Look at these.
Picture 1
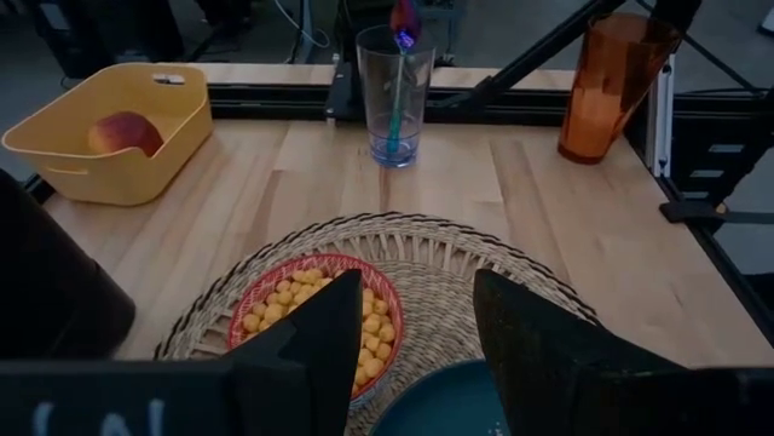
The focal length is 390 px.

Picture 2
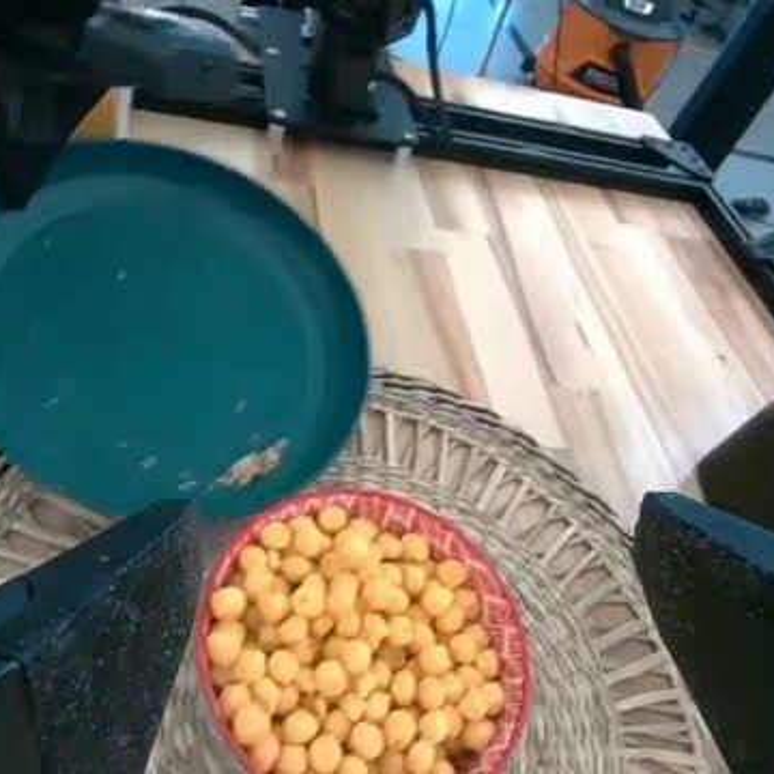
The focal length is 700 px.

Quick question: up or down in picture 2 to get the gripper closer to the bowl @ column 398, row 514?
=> Down.
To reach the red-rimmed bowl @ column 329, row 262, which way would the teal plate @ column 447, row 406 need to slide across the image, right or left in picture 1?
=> Left.
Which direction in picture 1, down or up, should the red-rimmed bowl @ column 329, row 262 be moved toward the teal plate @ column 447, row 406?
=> Down.
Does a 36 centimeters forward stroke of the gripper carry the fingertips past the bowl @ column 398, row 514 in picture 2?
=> Yes.
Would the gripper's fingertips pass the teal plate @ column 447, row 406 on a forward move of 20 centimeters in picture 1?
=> Yes.
